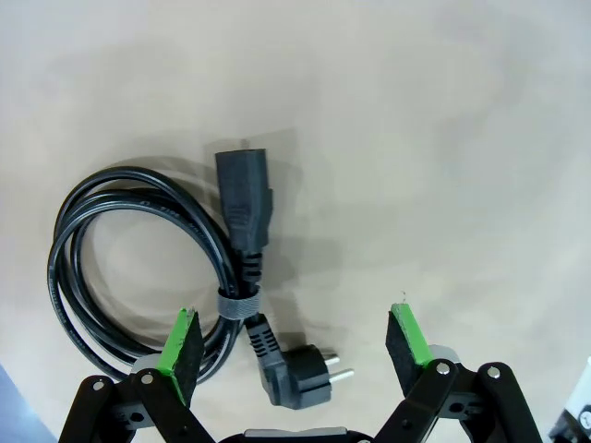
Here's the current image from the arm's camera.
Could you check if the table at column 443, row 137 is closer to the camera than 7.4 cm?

no

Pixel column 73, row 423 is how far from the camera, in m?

0.069 m

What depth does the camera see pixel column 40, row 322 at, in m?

0.188 m

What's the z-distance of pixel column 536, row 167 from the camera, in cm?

16.7 cm

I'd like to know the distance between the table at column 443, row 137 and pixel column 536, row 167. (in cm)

7.3 cm

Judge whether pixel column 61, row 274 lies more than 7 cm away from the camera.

yes

